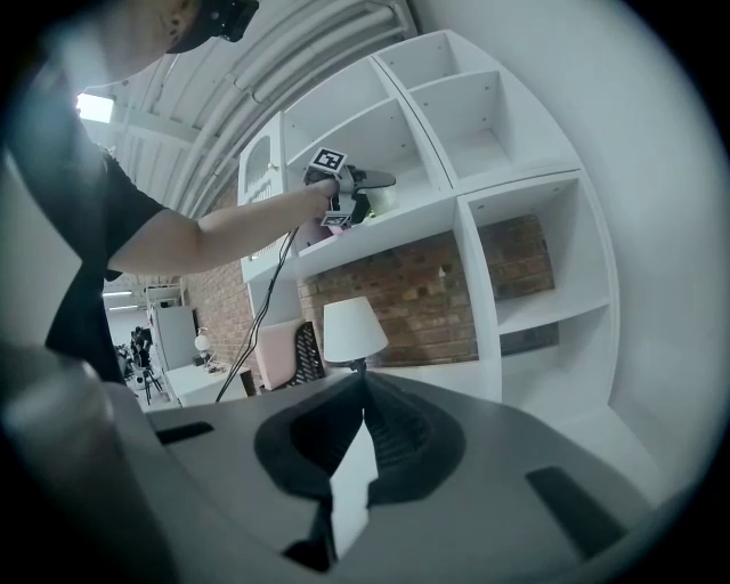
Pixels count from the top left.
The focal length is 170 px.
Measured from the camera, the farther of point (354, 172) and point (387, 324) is point (387, 324).
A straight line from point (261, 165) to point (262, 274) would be 42 centimeters long.
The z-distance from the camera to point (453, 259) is 55 centimeters.
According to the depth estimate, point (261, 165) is 51 centimeters from the camera.
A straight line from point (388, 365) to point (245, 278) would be 65 centimeters long.
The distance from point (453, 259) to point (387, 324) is 35 centimeters.
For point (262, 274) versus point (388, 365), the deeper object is point (388, 365).
